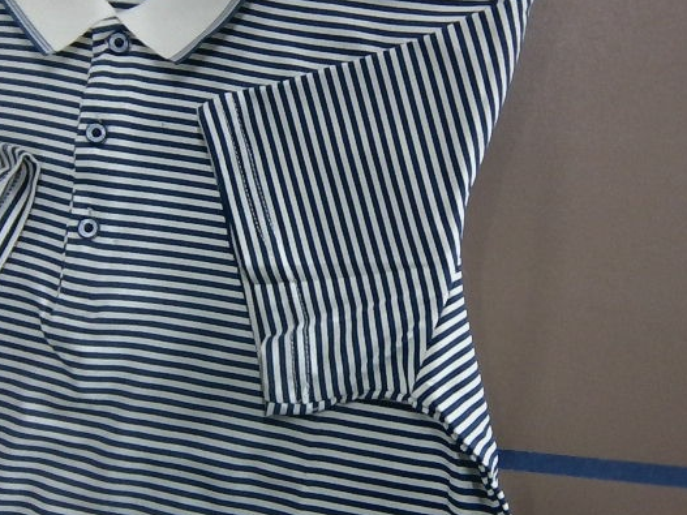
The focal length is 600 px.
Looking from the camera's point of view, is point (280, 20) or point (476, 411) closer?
point (476, 411)

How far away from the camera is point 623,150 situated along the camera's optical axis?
0.958 ft

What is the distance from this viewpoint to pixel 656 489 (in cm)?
28.1

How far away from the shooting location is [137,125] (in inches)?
12.49

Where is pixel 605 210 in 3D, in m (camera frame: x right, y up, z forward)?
(0.128, 0.023, 0.292)

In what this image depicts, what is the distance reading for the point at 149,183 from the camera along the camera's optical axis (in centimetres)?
31.7

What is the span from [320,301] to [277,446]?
7.5 centimetres

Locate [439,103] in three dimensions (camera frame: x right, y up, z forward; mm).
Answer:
(48, 76, 296)

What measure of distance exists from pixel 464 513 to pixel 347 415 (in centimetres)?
7.1

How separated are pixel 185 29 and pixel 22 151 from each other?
10.9 cm

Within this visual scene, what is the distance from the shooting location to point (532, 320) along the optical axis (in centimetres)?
29.3

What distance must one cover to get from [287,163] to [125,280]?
103mm

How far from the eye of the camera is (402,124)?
299 mm

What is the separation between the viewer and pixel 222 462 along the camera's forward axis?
11.93 inches

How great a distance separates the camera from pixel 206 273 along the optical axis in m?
0.312

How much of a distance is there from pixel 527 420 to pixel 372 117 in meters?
0.167

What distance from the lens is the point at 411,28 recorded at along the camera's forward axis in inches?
11.97

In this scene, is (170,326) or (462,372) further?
(170,326)

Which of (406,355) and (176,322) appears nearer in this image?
(406,355)

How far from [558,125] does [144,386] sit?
0.247m

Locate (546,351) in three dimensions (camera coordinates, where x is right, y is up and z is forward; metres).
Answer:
(0.099, -0.046, 0.291)
